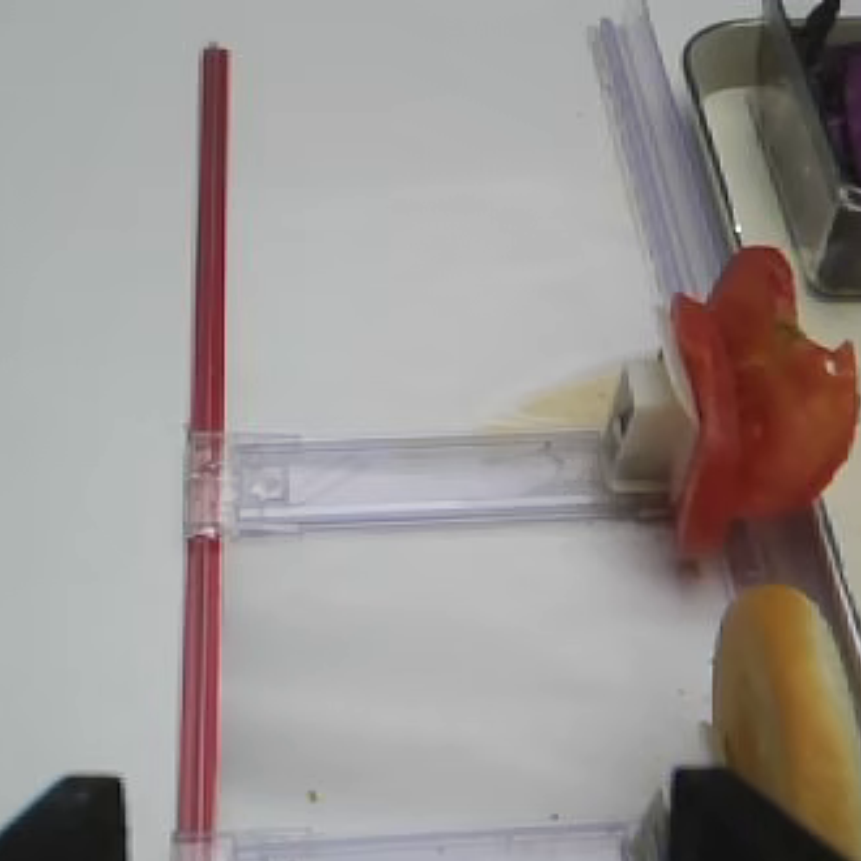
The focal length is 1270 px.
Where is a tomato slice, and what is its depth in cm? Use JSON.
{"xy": [710, 494], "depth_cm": 35.9}
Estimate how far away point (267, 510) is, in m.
0.403
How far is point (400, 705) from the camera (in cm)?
36.6
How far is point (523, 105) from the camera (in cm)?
51.3
